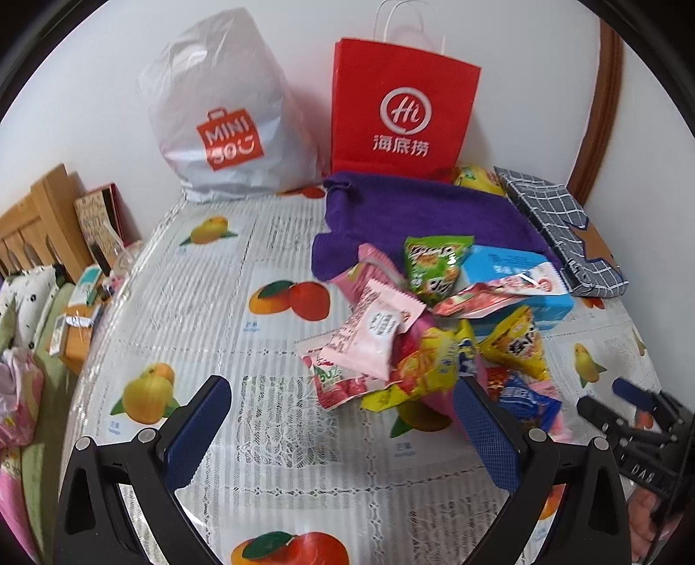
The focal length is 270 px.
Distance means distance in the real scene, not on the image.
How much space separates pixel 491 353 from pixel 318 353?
0.164 m

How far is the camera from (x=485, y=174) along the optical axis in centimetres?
46.9

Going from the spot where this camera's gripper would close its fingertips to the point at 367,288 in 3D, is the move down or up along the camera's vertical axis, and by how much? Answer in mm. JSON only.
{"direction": "up", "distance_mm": 46}

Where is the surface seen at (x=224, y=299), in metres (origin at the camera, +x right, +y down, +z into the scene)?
(-0.124, -0.003, 0.261)

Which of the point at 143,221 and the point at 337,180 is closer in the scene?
the point at 337,180

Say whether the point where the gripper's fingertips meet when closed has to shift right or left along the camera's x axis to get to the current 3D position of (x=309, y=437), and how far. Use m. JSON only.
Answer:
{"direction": "left", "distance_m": 0.024}

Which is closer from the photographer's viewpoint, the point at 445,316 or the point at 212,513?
the point at 212,513

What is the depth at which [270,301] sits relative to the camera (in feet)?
0.866

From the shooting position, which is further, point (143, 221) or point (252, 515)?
point (143, 221)

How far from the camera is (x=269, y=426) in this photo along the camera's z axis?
18.2 cm

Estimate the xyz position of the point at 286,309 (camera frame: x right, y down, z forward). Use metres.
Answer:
(-0.055, 0.007, 0.259)

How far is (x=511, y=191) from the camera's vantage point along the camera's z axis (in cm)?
42.1

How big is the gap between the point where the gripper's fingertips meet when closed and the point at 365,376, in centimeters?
6.3

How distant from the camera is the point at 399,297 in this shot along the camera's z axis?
212mm

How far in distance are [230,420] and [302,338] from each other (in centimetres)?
9.8

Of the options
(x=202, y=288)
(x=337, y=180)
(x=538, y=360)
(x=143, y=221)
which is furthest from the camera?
(x=143, y=221)

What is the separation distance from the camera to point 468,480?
15.8 centimetres

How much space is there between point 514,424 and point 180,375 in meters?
0.244

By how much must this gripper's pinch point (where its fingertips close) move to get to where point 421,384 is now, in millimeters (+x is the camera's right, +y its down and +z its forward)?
(54, 21, 40)

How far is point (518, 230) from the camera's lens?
0.379 meters

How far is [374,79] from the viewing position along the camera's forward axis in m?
0.298

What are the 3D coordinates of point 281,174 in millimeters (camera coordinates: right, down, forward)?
(-97, -202, 382)

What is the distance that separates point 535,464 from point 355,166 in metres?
0.464

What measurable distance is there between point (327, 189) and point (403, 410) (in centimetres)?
37.4

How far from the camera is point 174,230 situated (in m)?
0.336

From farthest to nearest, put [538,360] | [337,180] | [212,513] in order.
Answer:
[337,180]
[538,360]
[212,513]

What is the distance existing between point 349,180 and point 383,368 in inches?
12.56
